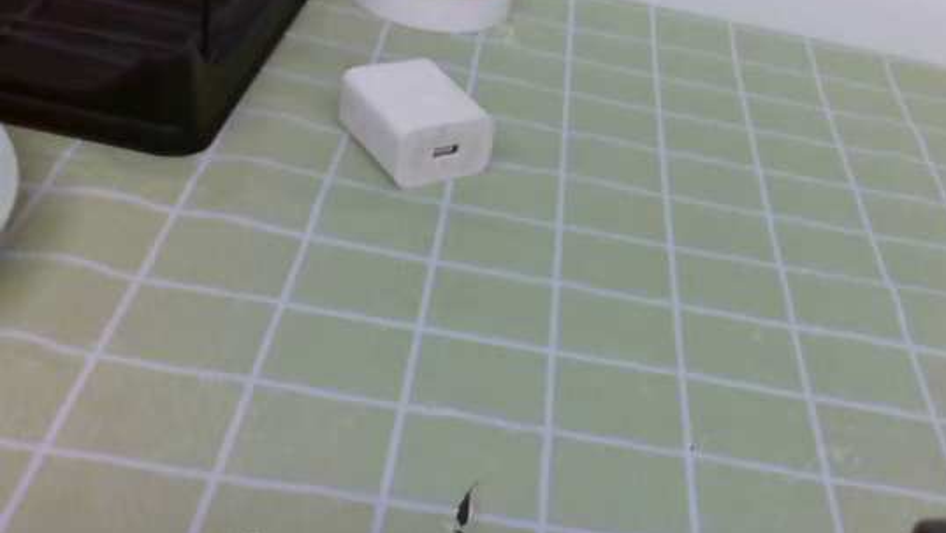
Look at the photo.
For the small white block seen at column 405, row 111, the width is 65 millimeters.
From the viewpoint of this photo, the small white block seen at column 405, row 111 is 439 millimeters away.
